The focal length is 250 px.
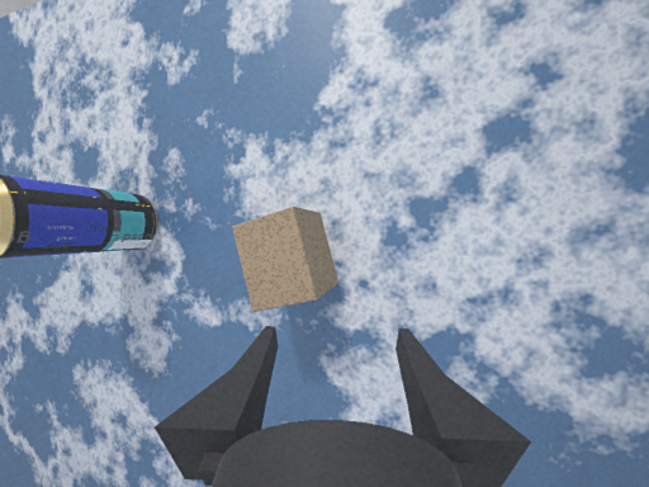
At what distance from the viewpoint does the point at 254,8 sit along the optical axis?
25.1cm

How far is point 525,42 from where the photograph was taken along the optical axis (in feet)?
0.614

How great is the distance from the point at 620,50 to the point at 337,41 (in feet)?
0.667

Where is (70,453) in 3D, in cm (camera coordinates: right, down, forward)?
(-36.7, 30.3, 36.6)

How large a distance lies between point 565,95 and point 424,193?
114mm

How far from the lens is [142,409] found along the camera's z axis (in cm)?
31.9

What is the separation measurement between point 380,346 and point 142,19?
44.4 centimetres

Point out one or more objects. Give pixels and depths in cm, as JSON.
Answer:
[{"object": "box", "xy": [285, 258], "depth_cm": 18.2}, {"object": "can", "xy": [70, 218], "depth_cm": 21.7}]

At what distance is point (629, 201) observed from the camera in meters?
0.174

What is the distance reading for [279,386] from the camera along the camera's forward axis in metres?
0.260

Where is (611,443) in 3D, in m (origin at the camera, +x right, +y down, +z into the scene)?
(0.206, 0.143, 0.182)

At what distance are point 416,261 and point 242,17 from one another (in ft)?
0.966

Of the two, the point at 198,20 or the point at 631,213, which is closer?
the point at 631,213

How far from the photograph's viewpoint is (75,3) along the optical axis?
32.5 cm

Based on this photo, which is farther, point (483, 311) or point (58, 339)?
point (58, 339)

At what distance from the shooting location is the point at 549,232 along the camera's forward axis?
7.38 inches

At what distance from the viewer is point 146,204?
28.7 centimetres

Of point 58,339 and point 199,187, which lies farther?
point 58,339
